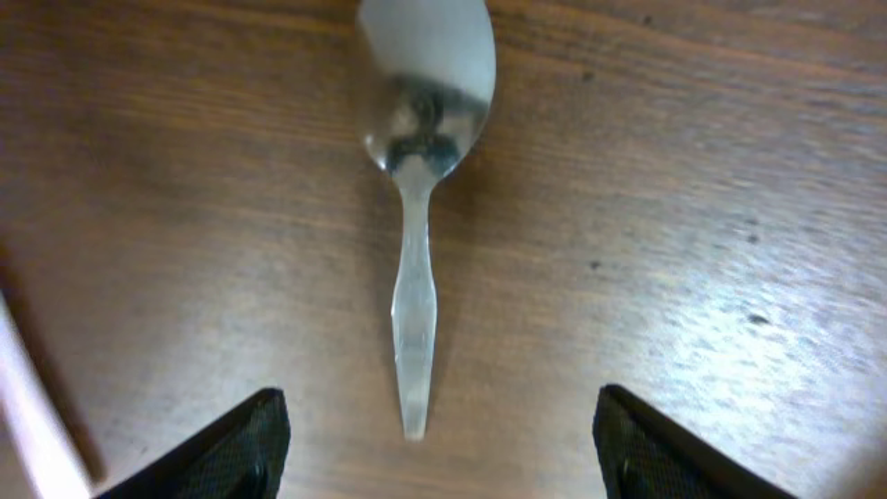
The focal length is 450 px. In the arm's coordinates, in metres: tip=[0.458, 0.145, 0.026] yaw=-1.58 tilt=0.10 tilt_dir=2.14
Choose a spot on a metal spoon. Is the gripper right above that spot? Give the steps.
Metal spoon: pixel (426, 47)
Going straight down, the gripper lands at: (451, 314)
Gap right in the image ≈ -0.006 m
Gap up in the image ≈ 0.068 m
Image right, in the arm's axes = (cos(yaw), sin(yaw)) = (cos(-1.58), sin(-1.58)) = (-0.009, -1.000)
Image up, in the arm's axes = (-sin(yaw), cos(yaw)) = (1.000, -0.009)
Move = gap right * image right + gap up * image up = -0.006 * (-0.009, -1.000) + 0.068 * (1.000, -0.009) = (0.068, 0.005) m
Target = tip + move = (0.458, 0.145) + (0.068, 0.005) = (0.526, 0.150) m
Length of the move = sqrt(0.068^2 + 0.005^2) = 0.068 m
Lined up (within 0.02 m)? 0.068 >= 0.02, so no
